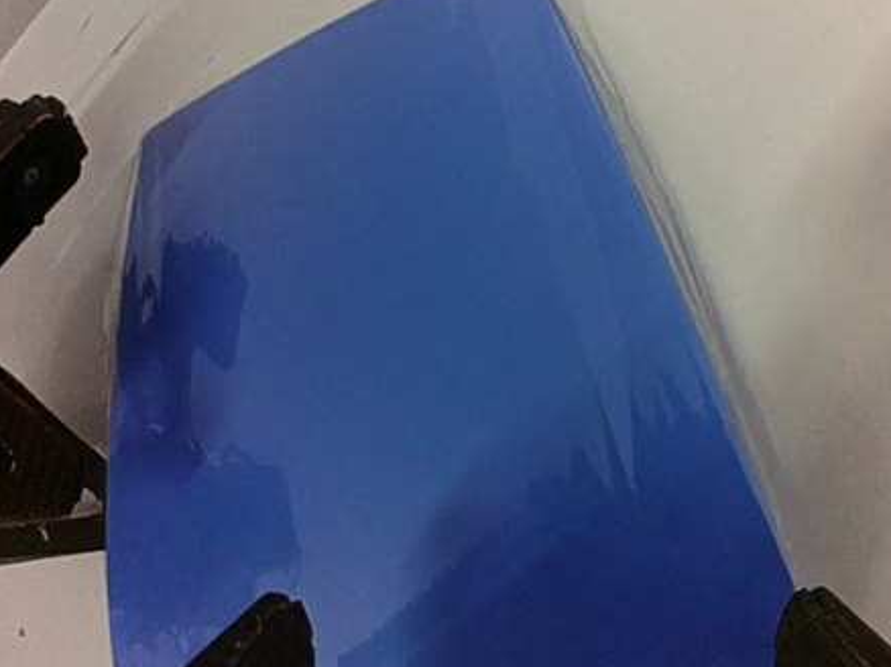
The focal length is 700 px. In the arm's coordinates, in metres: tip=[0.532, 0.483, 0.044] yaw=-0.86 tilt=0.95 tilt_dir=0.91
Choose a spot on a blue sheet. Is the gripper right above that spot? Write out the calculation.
Blue sheet: pixel (418, 399)
Spot straight below the gripper: (597, 623)
Gap right in the picture ≈ -0.038 m
Gap up in the picture ≈ 0.046 m
Picture right, in the arm's axes = (cos(yaw), sin(yaw)) = (cos(-0.86), sin(-0.86)) = (0.652, -0.758)
Picture up, in the arm's axes = (-sin(yaw), cos(yaw)) = (0.758, 0.652)
Move = gap right × picture right + gap up × picture up = -0.038 × (0.652, -0.758) + 0.046 × (0.758, 0.652) = (0.010, 0.059) m
New position = tip + move = (0.532, 0.483) + (0.010, 0.059) = (0.542, 0.542) m
Distance to move = √(0.010² + 0.059²) = 0.060 m
Lined up (within 0.02 m)? 0.060 ≥ 0.02, so no
